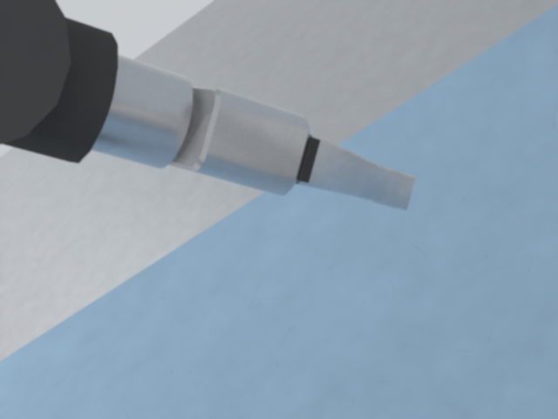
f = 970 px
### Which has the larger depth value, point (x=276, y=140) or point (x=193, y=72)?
point (x=193, y=72)

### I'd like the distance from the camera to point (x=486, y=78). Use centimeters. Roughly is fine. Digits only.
83

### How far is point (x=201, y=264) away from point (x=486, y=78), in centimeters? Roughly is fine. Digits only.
31

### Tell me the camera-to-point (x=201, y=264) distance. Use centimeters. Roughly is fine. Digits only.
91

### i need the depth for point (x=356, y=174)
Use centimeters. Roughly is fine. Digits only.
52

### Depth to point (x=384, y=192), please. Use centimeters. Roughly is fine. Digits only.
54

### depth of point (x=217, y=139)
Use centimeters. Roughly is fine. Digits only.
46

